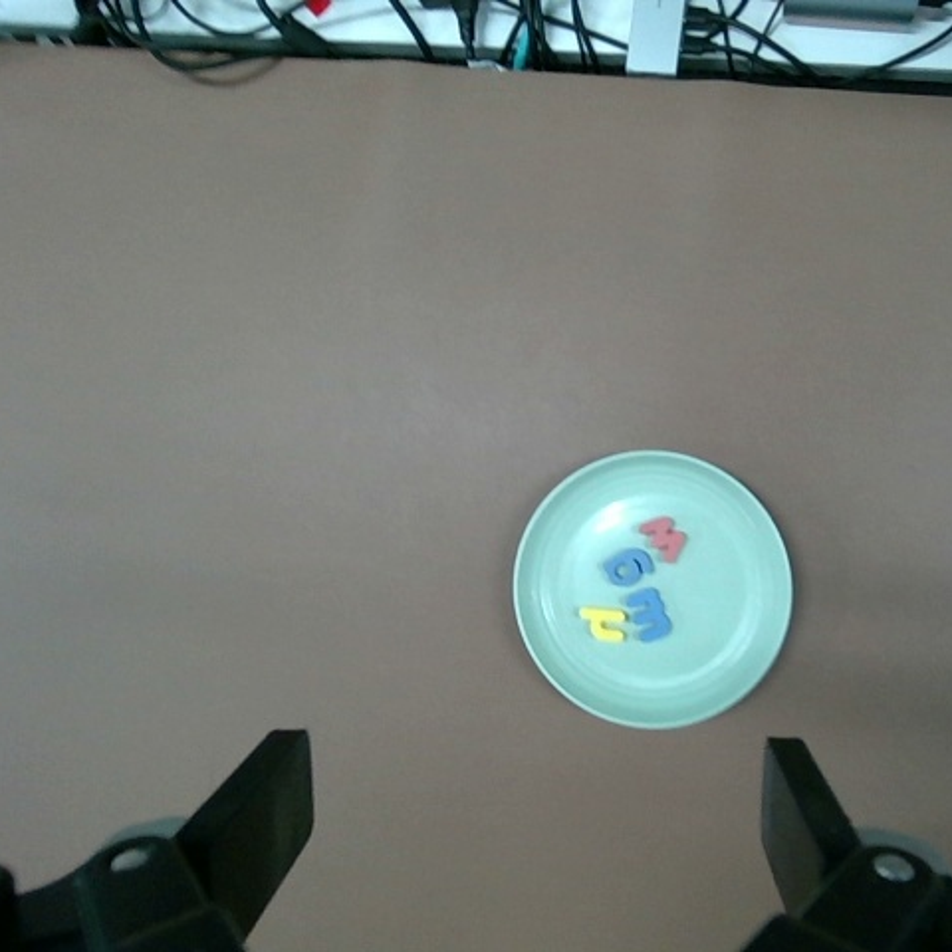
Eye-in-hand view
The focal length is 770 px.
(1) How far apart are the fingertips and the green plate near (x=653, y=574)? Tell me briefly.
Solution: My estimate: 41.4 cm.
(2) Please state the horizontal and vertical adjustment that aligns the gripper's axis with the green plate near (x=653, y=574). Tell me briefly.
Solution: Move the gripper 5.9 cm right and 4.0 cm down.
